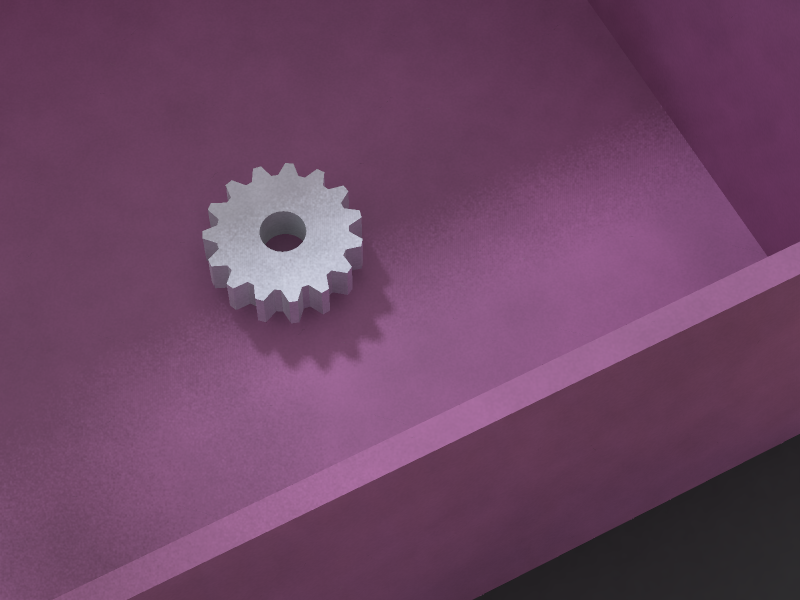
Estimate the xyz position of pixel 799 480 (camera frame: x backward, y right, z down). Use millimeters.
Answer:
(-519, 113, 51)

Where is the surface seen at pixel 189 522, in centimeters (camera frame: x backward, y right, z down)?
(-50.9, -5.8, 6.2)

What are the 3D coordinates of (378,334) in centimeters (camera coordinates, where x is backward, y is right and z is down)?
(-53.6, -0.6, 1.0)

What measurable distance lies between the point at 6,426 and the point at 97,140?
0.321 ft

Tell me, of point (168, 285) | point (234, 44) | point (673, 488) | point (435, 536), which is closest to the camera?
point (435, 536)

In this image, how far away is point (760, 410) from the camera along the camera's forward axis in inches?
19.18

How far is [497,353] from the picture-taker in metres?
0.534

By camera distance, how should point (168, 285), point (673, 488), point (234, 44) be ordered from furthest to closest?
1. point (234, 44)
2. point (168, 285)
3. point (673, 488)

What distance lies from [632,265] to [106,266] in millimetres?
157

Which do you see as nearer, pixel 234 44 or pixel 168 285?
pixel 168 285

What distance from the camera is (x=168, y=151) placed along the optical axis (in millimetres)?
565

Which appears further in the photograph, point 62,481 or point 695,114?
point 695,114

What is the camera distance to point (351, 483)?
15.32 inches

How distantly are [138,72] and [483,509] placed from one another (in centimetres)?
21.0

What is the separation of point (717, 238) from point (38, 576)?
0.221m

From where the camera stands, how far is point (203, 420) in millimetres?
523

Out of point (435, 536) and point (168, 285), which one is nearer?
point (435, 536)

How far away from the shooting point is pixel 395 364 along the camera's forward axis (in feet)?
1.745

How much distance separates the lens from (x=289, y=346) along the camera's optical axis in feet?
1.753

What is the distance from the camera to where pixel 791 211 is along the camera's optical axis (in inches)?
20.55

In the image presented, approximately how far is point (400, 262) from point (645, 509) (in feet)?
0.340

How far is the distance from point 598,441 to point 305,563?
0.079 meters

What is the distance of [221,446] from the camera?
0.520 m
